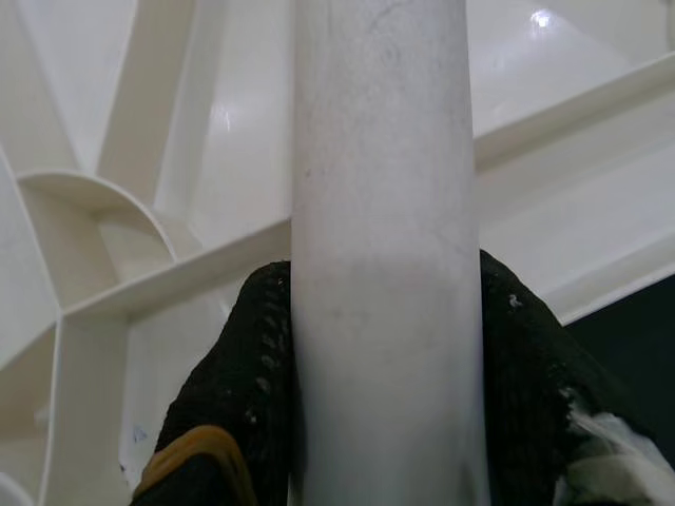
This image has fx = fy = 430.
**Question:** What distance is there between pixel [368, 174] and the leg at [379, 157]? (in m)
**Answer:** 0.003

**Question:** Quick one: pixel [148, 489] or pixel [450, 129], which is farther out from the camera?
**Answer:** pixel [450, 129]

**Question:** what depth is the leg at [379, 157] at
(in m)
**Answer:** 0.071

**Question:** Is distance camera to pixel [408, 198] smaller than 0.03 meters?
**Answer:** No.

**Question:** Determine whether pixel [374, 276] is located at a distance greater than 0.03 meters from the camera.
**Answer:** Yes.

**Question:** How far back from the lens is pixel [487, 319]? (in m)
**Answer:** 0.075

